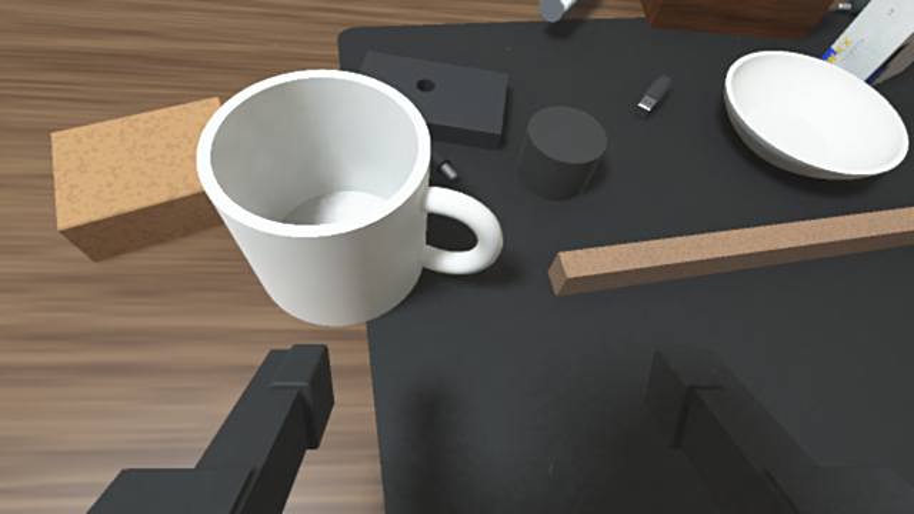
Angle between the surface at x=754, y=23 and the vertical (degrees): 0 degrees
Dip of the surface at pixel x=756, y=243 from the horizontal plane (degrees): 2 degrees
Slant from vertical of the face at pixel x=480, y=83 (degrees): 90 degrees
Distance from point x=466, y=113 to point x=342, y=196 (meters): 0.09 meters
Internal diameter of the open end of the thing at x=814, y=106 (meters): 0.10 meters
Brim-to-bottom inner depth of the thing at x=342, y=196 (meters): 0.07 meters
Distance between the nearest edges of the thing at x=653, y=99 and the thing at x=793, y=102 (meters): 0.03 meters
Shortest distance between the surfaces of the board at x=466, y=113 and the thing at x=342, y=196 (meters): 0.04 meters
